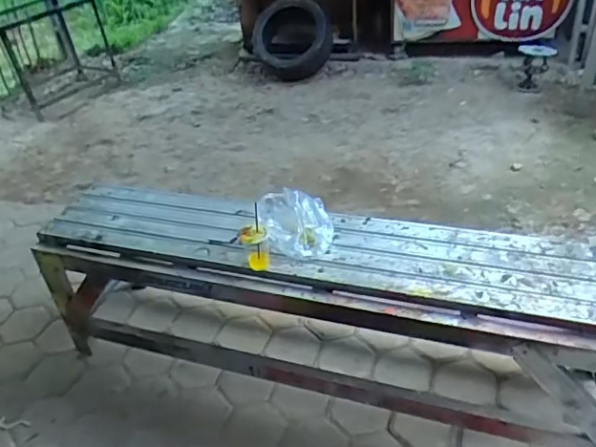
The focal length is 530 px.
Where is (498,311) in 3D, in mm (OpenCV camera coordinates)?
(483, 213, 1279)

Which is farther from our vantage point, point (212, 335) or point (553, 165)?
point (553, 165)

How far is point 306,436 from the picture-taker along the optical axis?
158.6cm

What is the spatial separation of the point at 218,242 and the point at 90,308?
587 millimetres

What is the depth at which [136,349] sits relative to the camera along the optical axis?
1.92 metres

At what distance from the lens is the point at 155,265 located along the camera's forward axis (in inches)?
63.46

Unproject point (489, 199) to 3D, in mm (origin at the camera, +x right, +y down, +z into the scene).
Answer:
(892, -113, 2472)

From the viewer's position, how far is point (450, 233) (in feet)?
4.99

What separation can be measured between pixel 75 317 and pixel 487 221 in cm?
176.0

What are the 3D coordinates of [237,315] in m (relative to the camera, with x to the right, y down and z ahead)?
(-0.245, 0.372, 2.139)

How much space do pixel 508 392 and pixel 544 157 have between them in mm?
1473

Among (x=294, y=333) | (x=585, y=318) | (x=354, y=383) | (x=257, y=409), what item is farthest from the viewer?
(x=294, y=333)

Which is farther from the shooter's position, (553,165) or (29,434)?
(553,165)

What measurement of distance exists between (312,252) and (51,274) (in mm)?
889

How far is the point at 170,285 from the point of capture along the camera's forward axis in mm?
1605

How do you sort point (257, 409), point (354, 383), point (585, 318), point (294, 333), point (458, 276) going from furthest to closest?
1. point (294, 333)
2. point (257, 409)
3. point (354, 383)
4. point (458, 276)
5. point (585, 318)

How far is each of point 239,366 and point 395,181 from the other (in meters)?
1.53

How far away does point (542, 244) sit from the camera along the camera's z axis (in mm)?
1430

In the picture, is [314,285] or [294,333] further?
[294,333]

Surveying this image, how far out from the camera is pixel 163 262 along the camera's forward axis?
1.60 m

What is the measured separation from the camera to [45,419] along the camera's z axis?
5.741 ft

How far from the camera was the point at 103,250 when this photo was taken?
5.435 feet

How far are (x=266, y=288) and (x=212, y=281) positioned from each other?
179 millimetres
